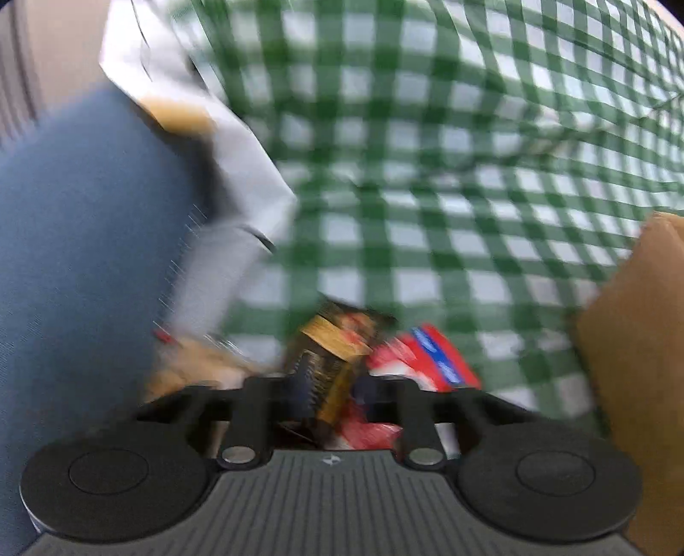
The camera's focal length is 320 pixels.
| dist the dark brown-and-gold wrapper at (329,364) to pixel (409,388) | 9.8 centimetres |
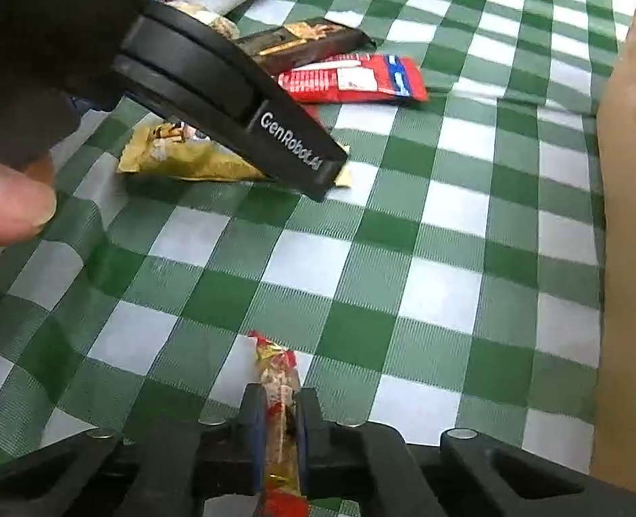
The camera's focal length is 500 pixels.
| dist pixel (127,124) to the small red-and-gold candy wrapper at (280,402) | 20.0 centimetres |
